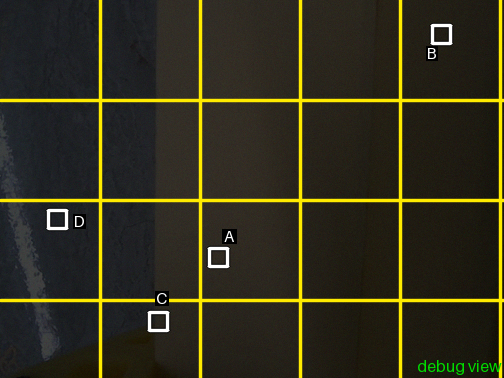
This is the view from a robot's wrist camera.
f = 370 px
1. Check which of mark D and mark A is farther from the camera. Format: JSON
{"result": "mark D"}
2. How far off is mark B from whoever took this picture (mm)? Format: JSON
{"result_mm": 50}
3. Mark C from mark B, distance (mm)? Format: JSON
{"result_mm": 64}
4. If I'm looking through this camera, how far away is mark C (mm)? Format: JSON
{"result_mm": 65}
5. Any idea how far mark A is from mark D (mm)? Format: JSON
{"result_mm": 128}
